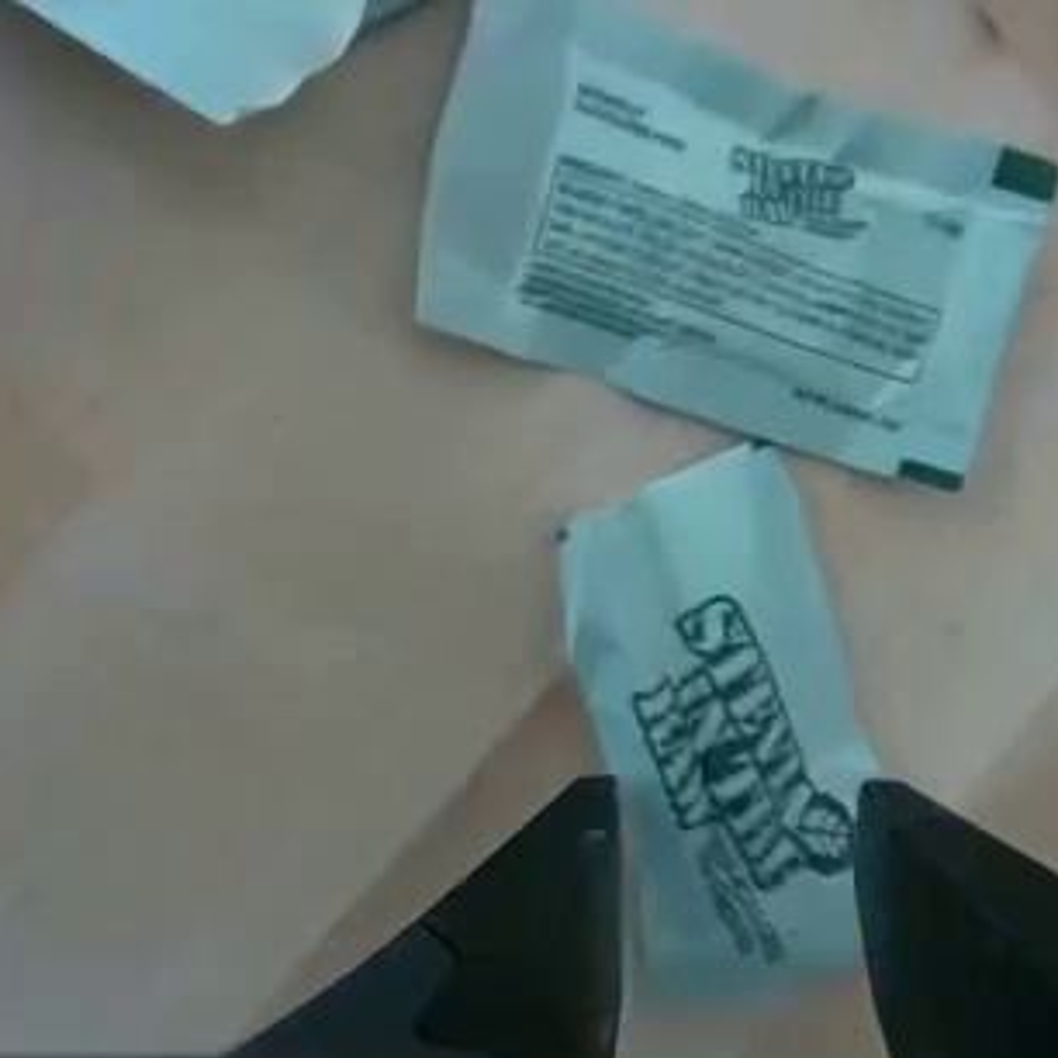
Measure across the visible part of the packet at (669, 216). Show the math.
Real size ≈ 6.2 cm
Endpoints: (436, 137), (1009, 332)
Apparent size = √((1009 − 436)² + (332 − 137)²) = 605 px
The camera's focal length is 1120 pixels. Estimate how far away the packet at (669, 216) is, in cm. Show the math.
Distance = focal length × real size / apparent size = 1120 × 6.2 / 605 = 11.5 cm
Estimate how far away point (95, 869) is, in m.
0.11
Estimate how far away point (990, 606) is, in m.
0.13
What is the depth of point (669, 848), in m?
0.12
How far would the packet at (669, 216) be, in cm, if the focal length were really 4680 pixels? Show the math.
Distance = focal length × real size / apparent size = 4680 × 6.2 / 605 = 48.0 cm
